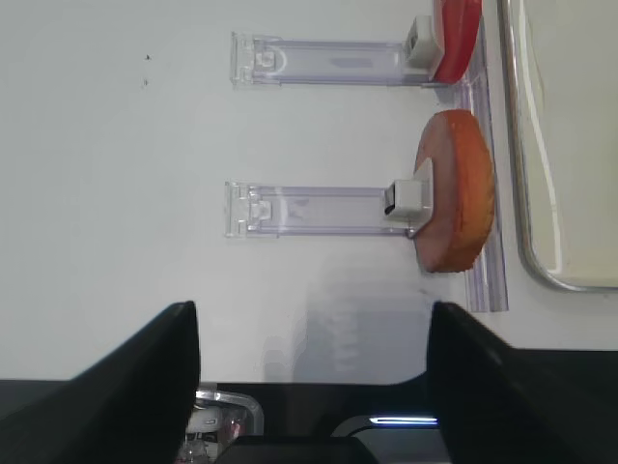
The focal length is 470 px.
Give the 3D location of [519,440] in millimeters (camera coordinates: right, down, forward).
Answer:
(31, 34, 71)

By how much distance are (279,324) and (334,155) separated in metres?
0.123

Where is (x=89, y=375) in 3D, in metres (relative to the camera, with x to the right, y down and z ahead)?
(-0.038, 0.029, 0.083)

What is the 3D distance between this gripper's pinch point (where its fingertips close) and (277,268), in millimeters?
198

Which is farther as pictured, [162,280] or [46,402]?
[162,280]

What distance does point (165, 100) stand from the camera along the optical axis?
1.128 feet

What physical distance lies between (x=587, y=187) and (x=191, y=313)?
32.0 cm

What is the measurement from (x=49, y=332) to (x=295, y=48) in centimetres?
25.8

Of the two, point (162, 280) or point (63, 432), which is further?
point (162, 280)

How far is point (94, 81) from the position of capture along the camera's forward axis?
34.6 centimetres

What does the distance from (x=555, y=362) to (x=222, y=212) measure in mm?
242

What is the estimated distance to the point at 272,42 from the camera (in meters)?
0.357

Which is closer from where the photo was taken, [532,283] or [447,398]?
[447,398]

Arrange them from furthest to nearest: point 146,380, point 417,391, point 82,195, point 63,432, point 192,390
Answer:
point 82,195 > point 417,391 > point 192,390 > point 146,380 > point 63,432

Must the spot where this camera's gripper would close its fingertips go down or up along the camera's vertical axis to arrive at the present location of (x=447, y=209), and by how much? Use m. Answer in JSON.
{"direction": "up", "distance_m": 0.029}

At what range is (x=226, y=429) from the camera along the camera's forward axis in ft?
0.974

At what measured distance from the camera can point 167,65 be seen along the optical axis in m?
0.350

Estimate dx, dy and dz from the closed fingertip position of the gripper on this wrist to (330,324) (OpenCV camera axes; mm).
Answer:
(13, 46, 189)

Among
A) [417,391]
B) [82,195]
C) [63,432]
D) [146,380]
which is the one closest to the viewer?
[63,432]

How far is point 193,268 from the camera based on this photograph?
1.038 feet

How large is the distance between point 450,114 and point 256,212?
14.3cm

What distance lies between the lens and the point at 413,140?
1.126 feet

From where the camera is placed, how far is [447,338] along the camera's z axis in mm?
103

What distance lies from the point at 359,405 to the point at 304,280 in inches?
3.35

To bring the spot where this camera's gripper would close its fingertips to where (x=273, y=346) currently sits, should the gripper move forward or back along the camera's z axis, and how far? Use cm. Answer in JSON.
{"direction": "forward", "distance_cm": 18.5}

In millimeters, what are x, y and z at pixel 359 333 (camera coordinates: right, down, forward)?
(32, 80, 309)

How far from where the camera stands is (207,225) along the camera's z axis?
323 millimetres
